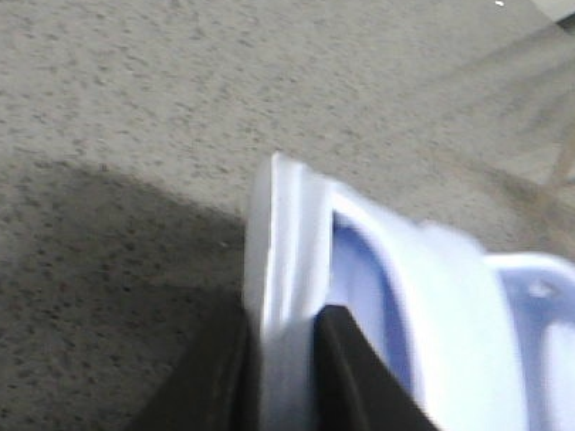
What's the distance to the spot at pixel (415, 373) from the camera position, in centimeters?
14.8 cm
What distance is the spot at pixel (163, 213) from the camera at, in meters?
0.249 m
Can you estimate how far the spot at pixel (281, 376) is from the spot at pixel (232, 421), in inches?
0.7 in
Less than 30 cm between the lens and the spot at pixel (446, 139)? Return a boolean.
False
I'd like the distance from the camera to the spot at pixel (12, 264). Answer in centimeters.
19.8 cm
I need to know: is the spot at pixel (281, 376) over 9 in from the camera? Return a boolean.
False
